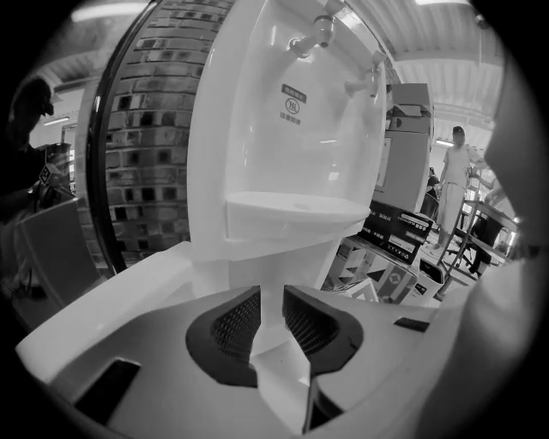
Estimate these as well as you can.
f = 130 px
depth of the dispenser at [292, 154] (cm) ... 14.3
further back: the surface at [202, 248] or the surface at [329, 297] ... surface at [202, 248]
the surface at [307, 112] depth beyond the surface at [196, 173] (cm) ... 4.8
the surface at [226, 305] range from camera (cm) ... 7.0
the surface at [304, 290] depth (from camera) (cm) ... 9.2
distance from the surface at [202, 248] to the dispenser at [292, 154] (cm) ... 13.7
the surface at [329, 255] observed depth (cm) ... 29.1
